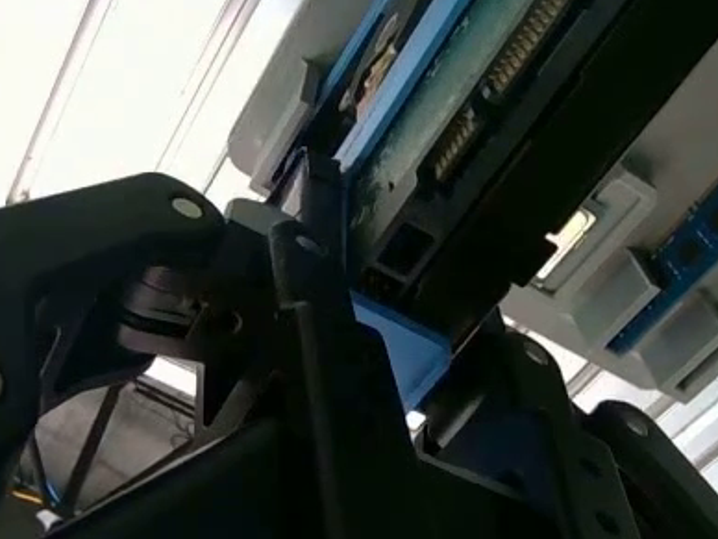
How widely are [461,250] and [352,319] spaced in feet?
0.09

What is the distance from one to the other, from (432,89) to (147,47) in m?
0.15

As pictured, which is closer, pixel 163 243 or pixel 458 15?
pixel 163 243

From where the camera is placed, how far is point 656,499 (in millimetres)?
110

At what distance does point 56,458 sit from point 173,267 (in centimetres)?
139.2

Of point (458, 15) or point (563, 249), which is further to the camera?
point (563, 249)

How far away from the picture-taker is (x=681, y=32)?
10.1 cm

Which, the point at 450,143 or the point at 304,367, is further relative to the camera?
the point at 450,143

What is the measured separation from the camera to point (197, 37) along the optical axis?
0.25 metres

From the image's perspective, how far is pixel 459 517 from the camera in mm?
86

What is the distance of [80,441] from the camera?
1331 millimetres

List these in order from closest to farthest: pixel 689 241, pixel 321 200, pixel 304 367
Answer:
pixel 304 367, pixel 321 200, pixel 689 241

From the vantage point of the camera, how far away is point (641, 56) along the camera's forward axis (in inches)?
4.06

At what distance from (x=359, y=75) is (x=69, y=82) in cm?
12.4

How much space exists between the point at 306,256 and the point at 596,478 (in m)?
0.05

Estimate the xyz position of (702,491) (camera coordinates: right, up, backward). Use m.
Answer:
(0.052, -0.034, -0.112)

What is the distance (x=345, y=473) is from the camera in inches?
2.88

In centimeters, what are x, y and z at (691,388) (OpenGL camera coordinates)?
(12.8, -4.6, -28.8)

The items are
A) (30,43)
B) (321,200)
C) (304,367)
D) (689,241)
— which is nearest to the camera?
(304,367)

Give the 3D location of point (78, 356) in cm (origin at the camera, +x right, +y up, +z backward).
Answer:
(-3.8, -1.2, -9.7)

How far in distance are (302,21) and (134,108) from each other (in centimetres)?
6.9

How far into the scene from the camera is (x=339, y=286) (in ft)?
0.35

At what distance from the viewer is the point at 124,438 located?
4.496ft
